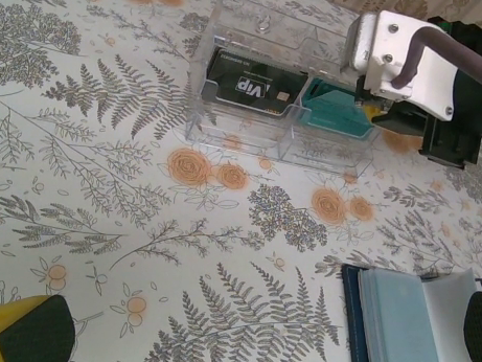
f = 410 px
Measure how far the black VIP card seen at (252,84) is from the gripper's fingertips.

Approximately 30.8 cm.

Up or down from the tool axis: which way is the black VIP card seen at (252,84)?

Down.

